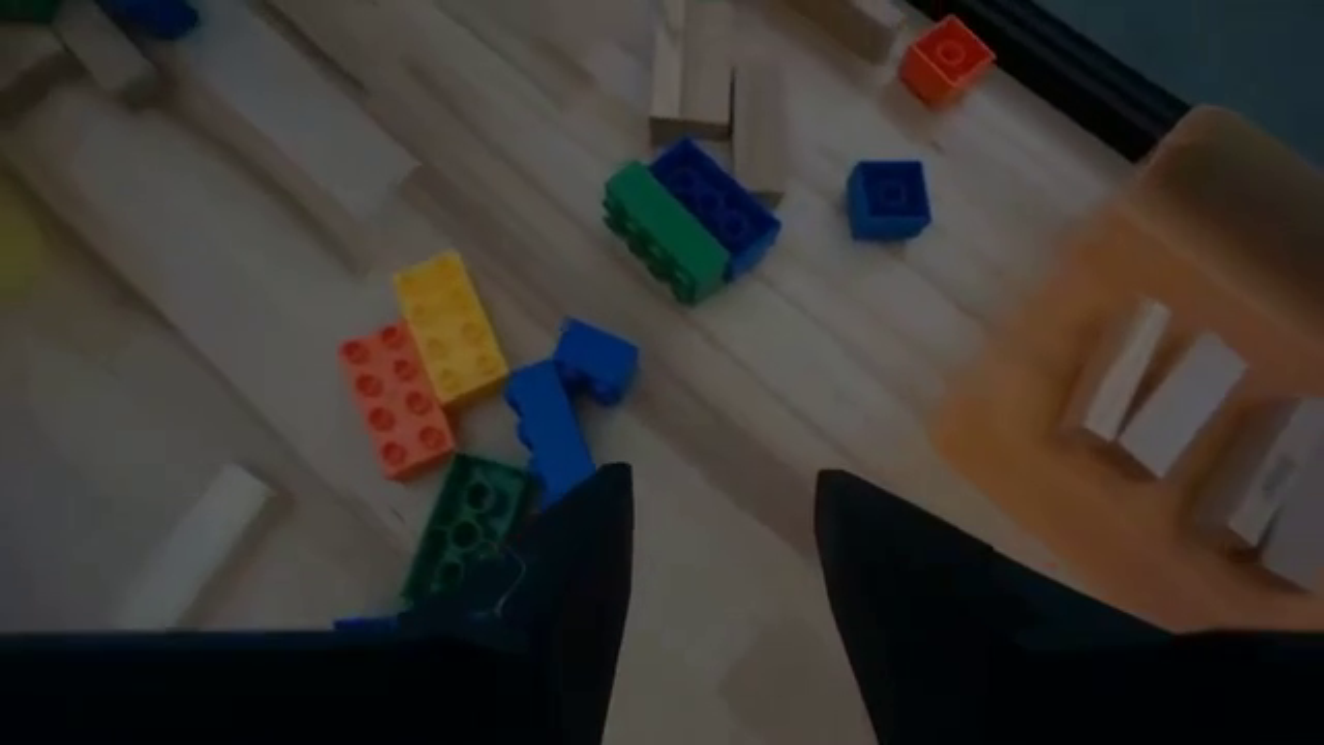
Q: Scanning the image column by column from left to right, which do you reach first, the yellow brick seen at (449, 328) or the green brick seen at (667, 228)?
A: The yellow brick.
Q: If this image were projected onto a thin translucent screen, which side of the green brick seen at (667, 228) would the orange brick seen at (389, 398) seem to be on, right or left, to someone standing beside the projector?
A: Left.
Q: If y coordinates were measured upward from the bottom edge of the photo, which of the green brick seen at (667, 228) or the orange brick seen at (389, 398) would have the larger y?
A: The green brick.
